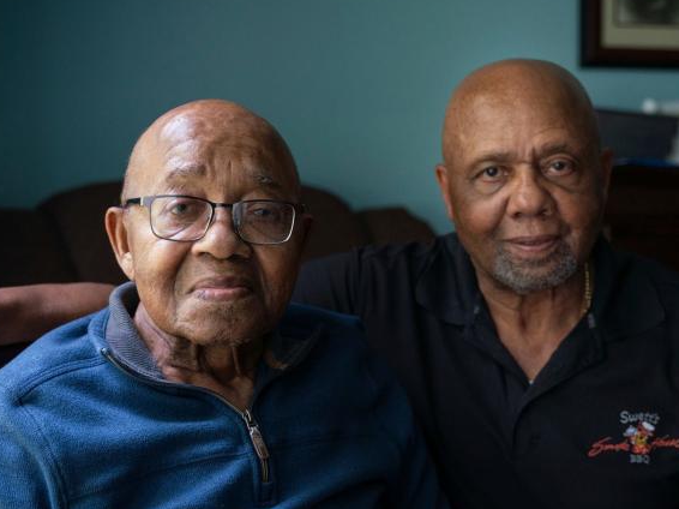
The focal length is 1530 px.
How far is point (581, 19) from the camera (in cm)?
220.2
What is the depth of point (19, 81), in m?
1.990
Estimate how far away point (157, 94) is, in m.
2.045
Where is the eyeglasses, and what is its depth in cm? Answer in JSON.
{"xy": [202, 216], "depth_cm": 123.3}
